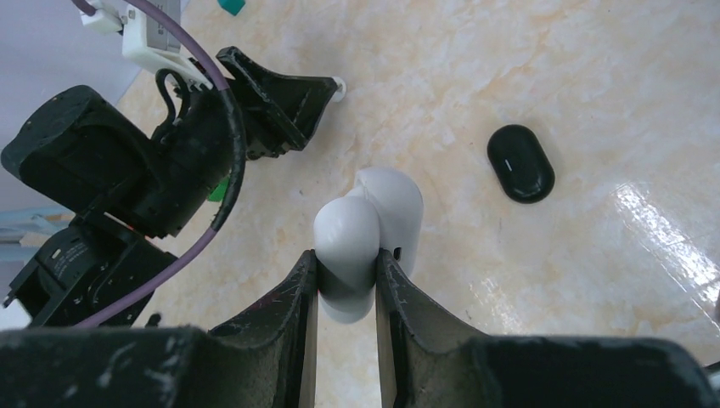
For this image, is the camera closer to the spot at pixel (x=226, y=184) or not, when compared with the spot at pixel (x=368, y=87)?
no
For this image, is the camera closer to the spot at pixel (x=20, y=274) or not, when compared with the spot at pixel (x=616, y=379)?
no
For this image, is the camera closer to the spot at pixel (x=357, y=108) or not, when compared with the spot at pixel (x=104, y=170)?
no
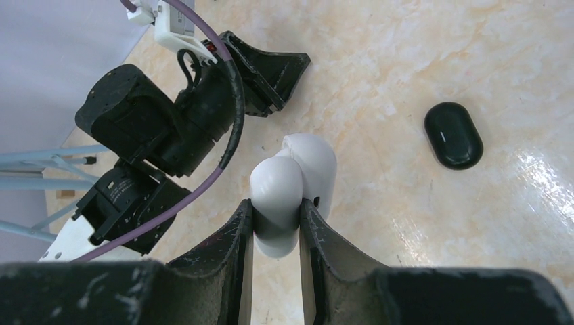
For this image, is the camera closer to the spot at pixel (x=204, y=253) or not, when compared with the spot at pixel (x=251, y=94)?
yes
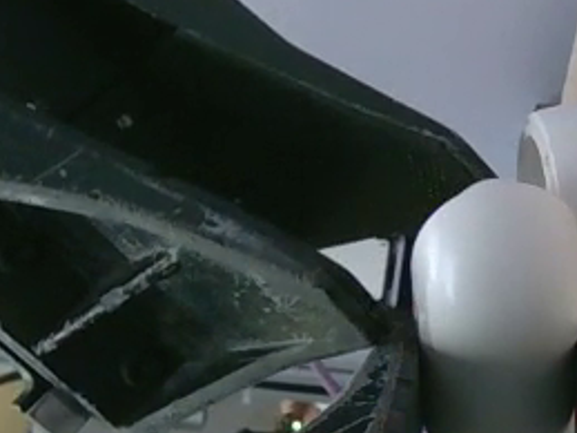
For this image, is the camera closer to the spot at pixel (x=562, y=215) or not, when compared with the spot at pixel (x=112, y=360)?
yes
